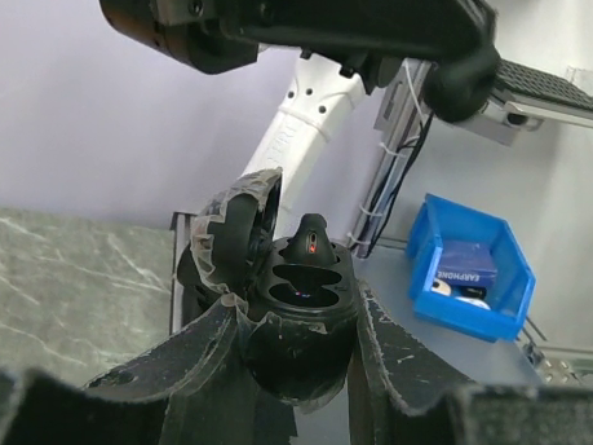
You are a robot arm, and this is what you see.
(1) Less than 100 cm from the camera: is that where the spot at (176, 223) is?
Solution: yep
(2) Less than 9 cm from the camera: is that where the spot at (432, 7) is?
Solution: nope
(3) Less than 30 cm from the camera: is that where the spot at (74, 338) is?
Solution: nope
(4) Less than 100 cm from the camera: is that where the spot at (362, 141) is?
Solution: yep
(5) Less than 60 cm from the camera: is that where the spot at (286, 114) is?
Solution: yep
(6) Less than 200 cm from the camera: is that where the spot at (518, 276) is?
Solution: yep
